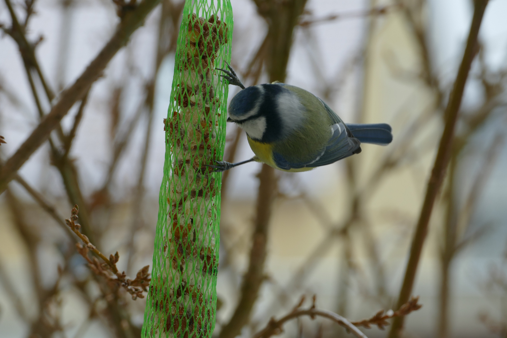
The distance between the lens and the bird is forty-five centimetres.
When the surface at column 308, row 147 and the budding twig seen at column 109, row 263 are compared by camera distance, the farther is the surface at column 308, row 147.
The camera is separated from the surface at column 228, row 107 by forty centimetres.
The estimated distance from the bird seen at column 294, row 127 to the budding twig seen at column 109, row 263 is eighteen centimetres.
